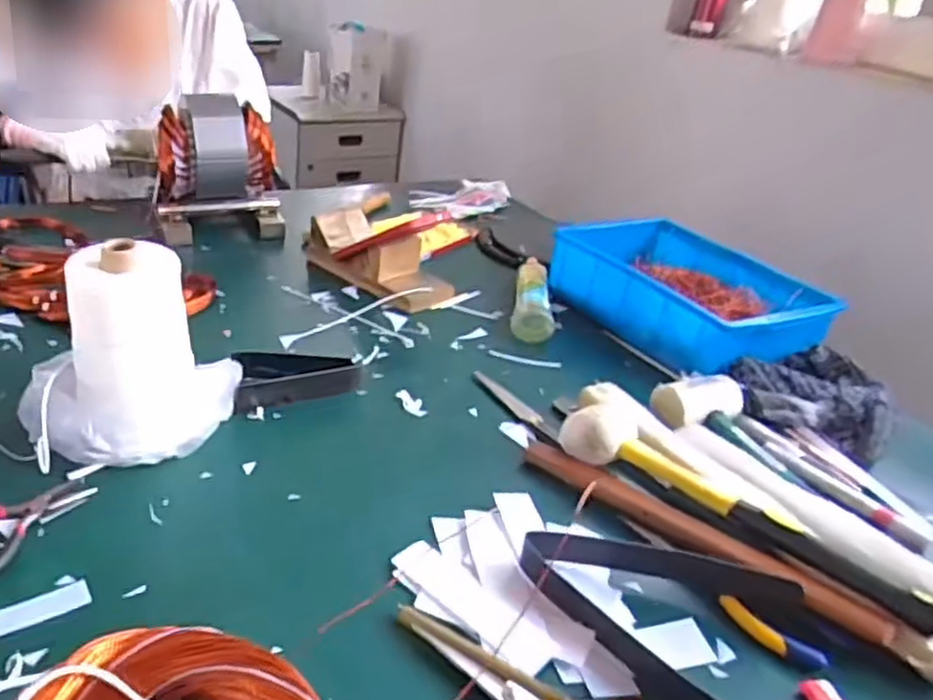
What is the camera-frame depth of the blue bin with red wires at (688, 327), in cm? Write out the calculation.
Opposite edges: (558, 227), (816, 346)
Actual size across the view ≈ 34.5 cm
Size in pixels = √((816 − 558)² + (346 − 227)²) = 284 px
Focal length ≈ 730 px
Distance = focal length × actual size / size in pixels = 730 × 34.5 / 284 = 88.7 cm
